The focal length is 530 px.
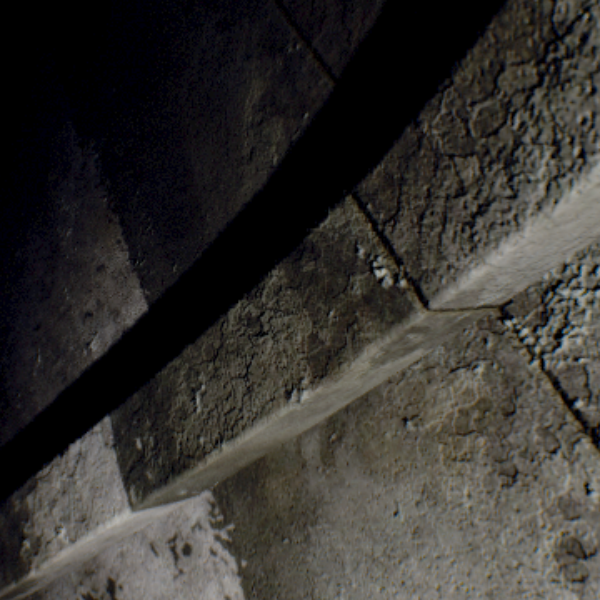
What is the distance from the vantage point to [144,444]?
1331 millimetres

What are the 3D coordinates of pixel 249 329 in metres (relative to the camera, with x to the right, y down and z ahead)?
(-0.12, 0.06, 1.15)

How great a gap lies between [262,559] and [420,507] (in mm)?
462

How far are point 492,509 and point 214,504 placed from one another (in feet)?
2.41

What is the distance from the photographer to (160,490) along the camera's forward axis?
4.20 ft

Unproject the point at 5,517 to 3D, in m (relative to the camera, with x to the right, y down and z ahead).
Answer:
(-0.98, 0.72, 1.68)

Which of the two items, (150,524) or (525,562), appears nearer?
(525,562)

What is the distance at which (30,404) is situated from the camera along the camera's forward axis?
206 centimetres

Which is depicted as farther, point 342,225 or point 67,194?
point 67,194

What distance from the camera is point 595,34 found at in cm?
66

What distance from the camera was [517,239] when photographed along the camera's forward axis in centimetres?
77

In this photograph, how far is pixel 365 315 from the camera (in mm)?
963

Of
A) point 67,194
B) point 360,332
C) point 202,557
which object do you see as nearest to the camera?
point 360,332

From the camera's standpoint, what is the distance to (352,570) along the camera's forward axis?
122 cm

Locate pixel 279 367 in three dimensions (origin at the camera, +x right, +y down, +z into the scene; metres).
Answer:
(-0.05, 0.13, 1.09)

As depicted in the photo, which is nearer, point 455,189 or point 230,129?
point 455,189

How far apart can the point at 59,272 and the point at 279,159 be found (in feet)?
3.80

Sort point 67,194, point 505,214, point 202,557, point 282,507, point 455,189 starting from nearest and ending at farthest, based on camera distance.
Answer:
1. point 505,214
2. point 455,189
3. point 282,507
4. point 202,557
5. point 67,194

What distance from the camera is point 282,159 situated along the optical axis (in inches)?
54.9

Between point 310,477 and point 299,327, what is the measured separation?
1.41 feet

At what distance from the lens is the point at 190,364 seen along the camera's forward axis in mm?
1253

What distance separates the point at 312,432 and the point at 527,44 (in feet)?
2.97

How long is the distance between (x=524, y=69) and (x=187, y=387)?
0.92 m
